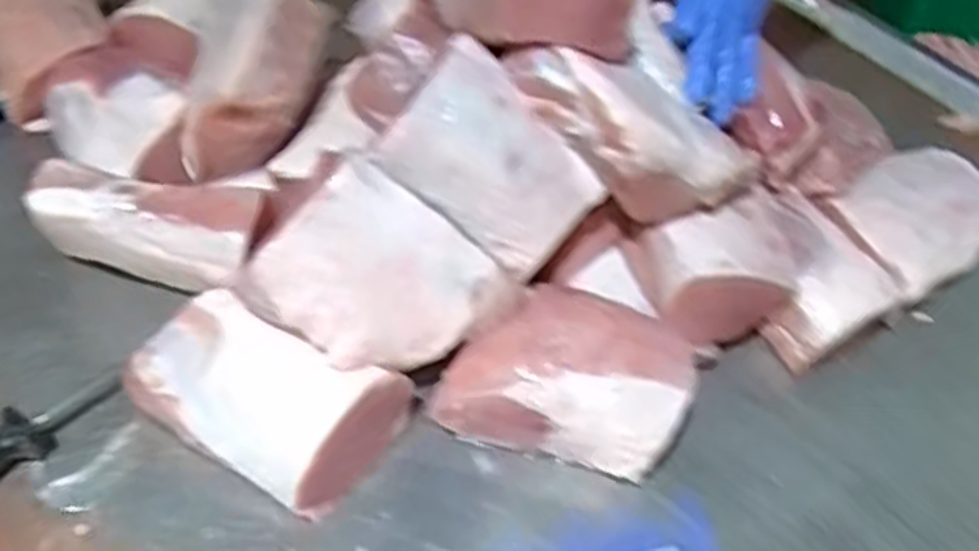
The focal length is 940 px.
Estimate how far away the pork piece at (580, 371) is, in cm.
70.2
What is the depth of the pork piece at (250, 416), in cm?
67.2
